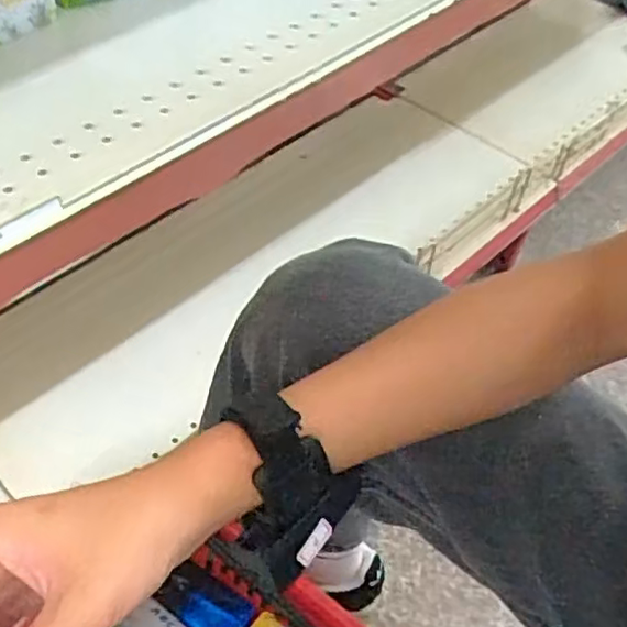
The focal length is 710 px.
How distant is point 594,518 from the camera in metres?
0.45

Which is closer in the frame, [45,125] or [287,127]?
[45,125]

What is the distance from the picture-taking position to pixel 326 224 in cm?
91.5

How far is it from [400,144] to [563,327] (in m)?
0.70

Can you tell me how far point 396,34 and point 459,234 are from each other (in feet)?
1.12

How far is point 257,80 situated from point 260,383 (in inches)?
8.98

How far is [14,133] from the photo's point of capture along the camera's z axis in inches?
17.62

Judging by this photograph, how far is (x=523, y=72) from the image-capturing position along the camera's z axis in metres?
1.08

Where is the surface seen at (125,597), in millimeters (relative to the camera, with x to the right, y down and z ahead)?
(-72, 110, 261)

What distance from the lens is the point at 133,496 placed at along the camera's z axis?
284 millimetres

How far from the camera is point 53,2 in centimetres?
53.8

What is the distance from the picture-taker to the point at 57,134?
0.46 metres

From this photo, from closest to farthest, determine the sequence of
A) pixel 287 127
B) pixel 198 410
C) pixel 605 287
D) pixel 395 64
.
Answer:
pixel 605 287, pixel 287 127, pixel 395 64, pixel 198 410

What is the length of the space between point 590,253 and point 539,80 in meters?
0.80

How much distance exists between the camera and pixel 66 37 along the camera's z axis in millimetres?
558

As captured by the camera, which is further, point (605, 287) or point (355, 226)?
point (355, 226)

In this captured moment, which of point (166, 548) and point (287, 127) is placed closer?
point (166, 548)

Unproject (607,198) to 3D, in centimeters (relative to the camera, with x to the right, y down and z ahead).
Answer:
(49.8, -19.3, 127.4)

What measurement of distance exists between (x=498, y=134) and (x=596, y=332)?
0.73 meters

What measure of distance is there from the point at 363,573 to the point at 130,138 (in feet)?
1.61

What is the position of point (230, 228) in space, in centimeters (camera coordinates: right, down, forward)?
(-11.0, -11.0, 92.1)

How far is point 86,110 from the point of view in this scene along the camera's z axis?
47.4cm

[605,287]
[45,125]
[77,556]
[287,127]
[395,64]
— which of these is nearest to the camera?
[77,556]
